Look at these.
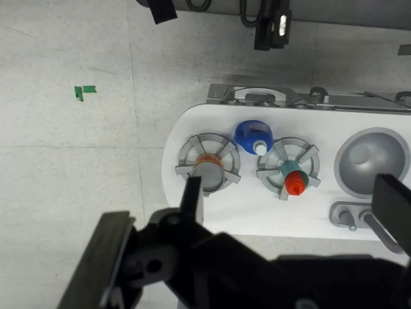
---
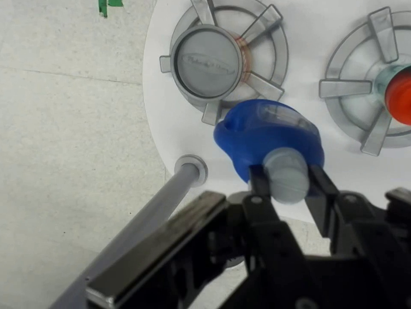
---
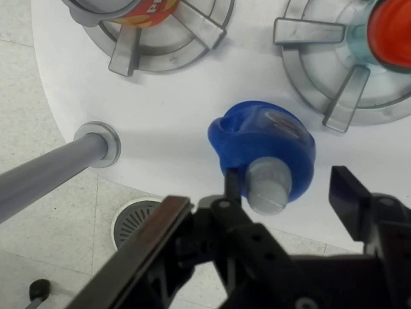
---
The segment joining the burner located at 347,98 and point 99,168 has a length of 23.9 centimetres.
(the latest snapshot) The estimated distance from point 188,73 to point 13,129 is 79.6 centimetres.
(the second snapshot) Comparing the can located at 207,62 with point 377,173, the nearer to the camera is the can located at 207,62.
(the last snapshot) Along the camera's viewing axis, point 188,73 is 28.0 centimetres out.
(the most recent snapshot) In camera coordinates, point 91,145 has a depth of 28.5 centimetres.
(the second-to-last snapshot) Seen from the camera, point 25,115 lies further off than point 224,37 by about 80.1 centimetres.
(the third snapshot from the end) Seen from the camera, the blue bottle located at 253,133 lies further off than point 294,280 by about 51.1 centimetres.
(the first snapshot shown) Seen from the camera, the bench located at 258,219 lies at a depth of 73.7 centimetres.
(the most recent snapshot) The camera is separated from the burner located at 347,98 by 24.2 centimetres.
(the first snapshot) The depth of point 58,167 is 122.9 centimetres.
